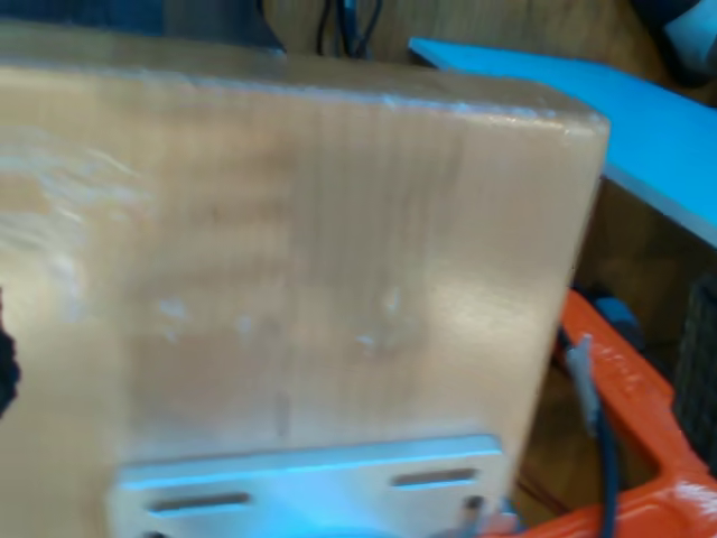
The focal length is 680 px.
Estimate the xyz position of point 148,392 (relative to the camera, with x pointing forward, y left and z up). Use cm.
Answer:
(19.9, 6.3, -3.7)

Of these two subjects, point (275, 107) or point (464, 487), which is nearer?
point (275, 107)

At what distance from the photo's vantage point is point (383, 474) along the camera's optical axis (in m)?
0.228

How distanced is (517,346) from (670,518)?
0.093m

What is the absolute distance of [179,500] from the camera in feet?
0.701

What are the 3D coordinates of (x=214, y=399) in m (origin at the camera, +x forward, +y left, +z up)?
(0.206, 0.046, -0.040)

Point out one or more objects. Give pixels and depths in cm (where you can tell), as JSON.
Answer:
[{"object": "blue sheet", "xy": [627, 124]}, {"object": "orange clamp", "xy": [627, 381], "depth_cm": 29.9}, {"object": "wooden board", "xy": [291, 258], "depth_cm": 19.1}]

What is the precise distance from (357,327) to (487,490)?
84mm

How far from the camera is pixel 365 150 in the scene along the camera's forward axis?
0.182 meters

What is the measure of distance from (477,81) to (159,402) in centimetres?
13.6

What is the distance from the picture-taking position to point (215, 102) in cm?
16.7

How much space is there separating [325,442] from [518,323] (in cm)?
7.4

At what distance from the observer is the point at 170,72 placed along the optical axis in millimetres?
163

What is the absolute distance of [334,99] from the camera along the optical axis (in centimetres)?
17.4

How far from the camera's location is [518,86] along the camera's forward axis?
20.6 cm

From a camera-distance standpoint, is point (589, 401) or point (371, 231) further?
point (589, 401)

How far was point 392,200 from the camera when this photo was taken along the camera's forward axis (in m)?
0.190
